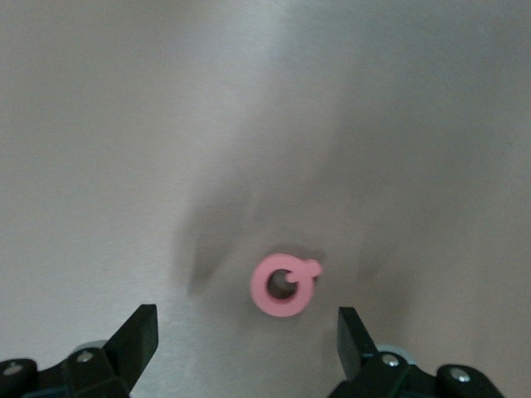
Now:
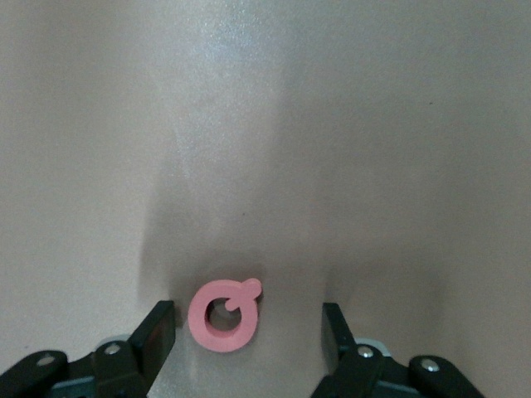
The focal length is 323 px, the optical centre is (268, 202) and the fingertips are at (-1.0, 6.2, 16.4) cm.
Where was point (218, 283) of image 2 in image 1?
[282, 257]
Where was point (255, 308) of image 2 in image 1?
[312, 286]
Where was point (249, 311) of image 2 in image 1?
[306, 286]
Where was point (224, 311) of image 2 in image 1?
[284, 281]
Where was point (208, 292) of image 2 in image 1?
[272, 263]
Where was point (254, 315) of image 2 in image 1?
[310, 291]
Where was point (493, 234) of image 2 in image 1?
out of view
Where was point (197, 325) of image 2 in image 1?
[258, 289]
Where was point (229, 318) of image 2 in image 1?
[285, 289]
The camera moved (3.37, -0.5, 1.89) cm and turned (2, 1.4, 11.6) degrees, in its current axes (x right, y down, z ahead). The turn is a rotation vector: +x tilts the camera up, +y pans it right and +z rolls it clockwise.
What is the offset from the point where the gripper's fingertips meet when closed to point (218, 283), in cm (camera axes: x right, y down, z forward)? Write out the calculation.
Same point in image 1: (282, 257)
Lens distortion: small
Corrected for the turn = (282, 257) rotated by (-2, -1.4, -11.6) degrees = (286, 265)
Shift in x = 286 - 218 = 68 px
Pixels from centre = 286 - 268 = 18 px
Depth = (focal length * move right - pixels from centre * move ahead) / shift = (323 * 3.37 - 18 * 1.89) / 68 = (1088.51 - 34.02) / 68 = 1054.49 / 68 = 15.5 cm
Right of the camera = (x - centre x) * depth / focal length = (218 - 268) * 15.5 / 323 = -2.4 cm
Down from the camera = (y - centre y) * depth / focal length = (283 - 202) * 15.5 / 323 = 3.9 cm
From the fingertips = (right, down, depth) - fingertips = (-2.4, 3.9, 15.5) - (-1.0, 6.2, 16.4) = (-1.4, -2.3, -0.9) cm
Between the fingers? no
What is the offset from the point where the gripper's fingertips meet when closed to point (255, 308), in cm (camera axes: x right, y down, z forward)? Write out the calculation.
Same point in image 1: (312, 286)
Lens distortion: small
Corrected for the turn = (312, 286) rotated by (-2, -1.4, -11.6) degrees = (322, 288)
Shift in x = 322 - 255 = 67 px
Pixels from centre = 322 - 268 = 54 px
Depth = (focal length * move right - pixels from centre * move ahead) / shift = (323 * 3.37 - 54 * 1.89) / 67 = (1088.51 - 102.06) / 67 = 986.45 / 67 = 14.7 cm
Right of the camera = (x - centre x) * depth / focal length = (255 - 268) * 14.7 / 323 = -0.6 cm
Down from the camera = (y - centre y) * depth / focal length = (308 - 202) * 14.7 / 323 = 4.8 cm
From the fingertips = (right, down, depth) - fingertips = (-0.6, 4.8, 14.7) - (-1.0, 6.2, 16.4) = (0.4, -1.4, -1.7) cm
Between the fingers? maybe
